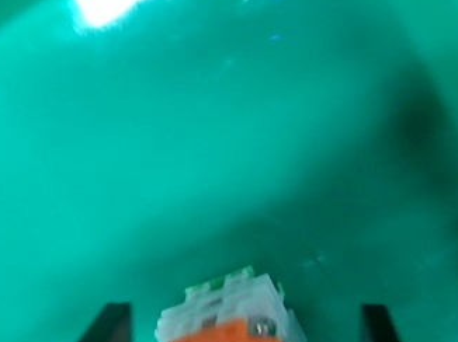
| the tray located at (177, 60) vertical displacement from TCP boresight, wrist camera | 0.080 meters up. |
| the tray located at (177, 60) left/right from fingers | 0.020 meters left. |
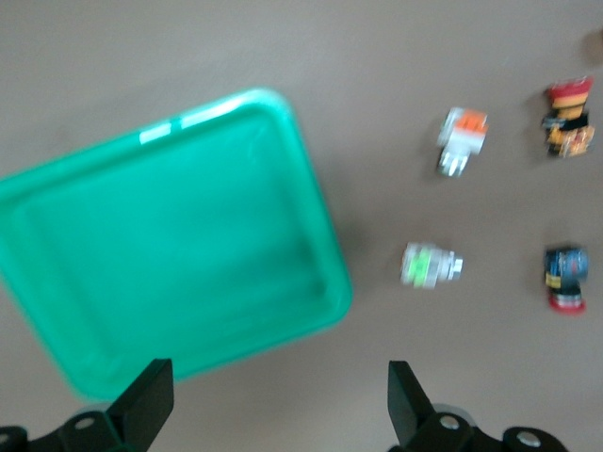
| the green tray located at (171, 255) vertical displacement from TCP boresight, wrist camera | 0.012 meters up. |
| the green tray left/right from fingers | 0.140 meters left. |
